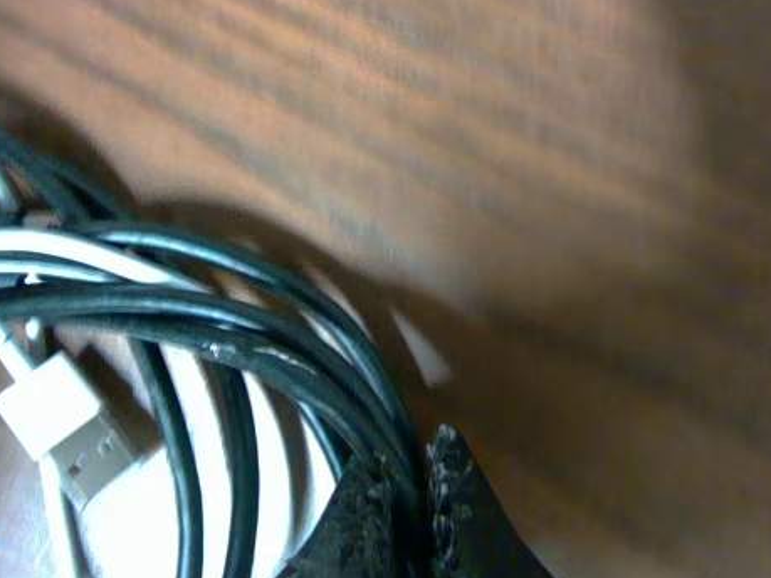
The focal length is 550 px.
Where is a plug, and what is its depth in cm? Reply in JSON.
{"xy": [49, 405], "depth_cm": 10.4}
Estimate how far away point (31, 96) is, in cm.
10.6
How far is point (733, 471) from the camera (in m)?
0.095
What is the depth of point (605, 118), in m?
0.094
